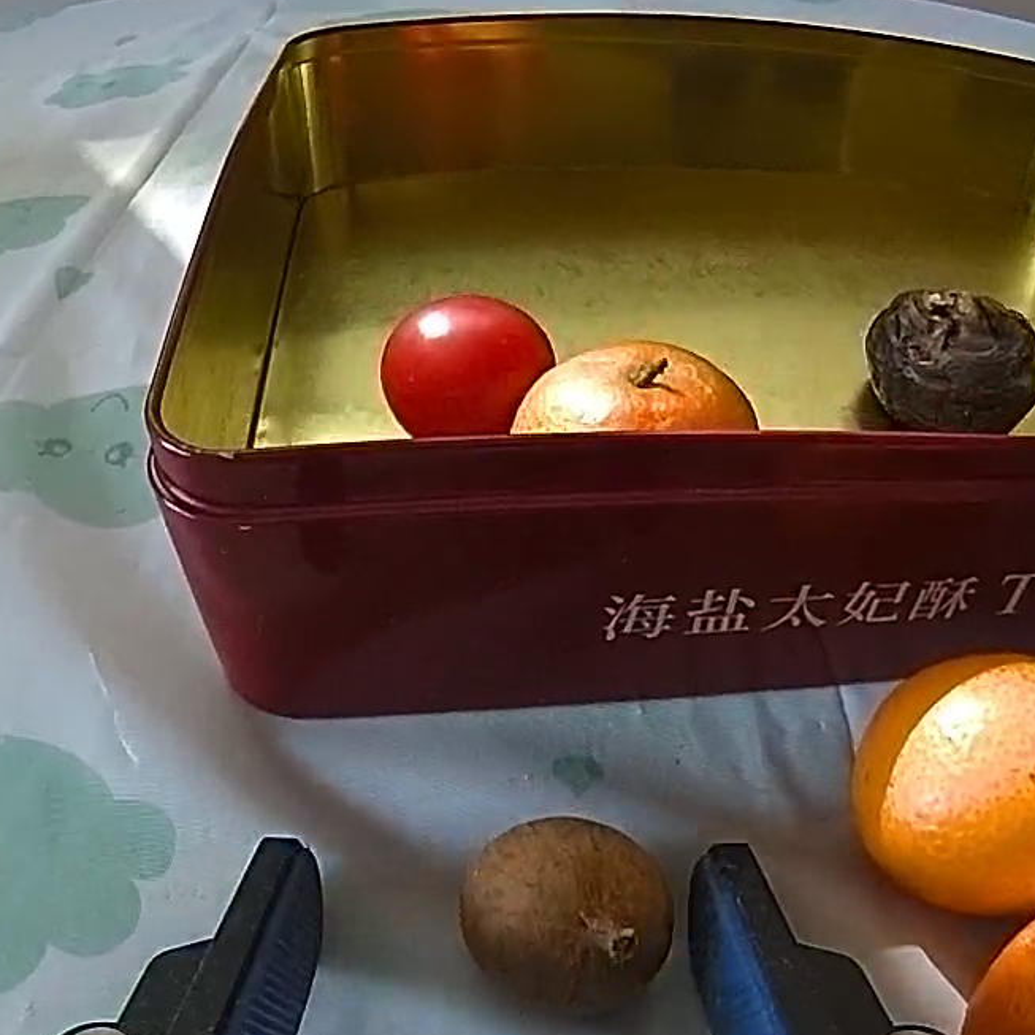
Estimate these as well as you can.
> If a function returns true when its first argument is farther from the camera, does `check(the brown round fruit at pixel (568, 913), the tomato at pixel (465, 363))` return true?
no
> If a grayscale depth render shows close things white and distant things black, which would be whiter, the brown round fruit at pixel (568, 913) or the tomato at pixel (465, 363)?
the brown round fruit
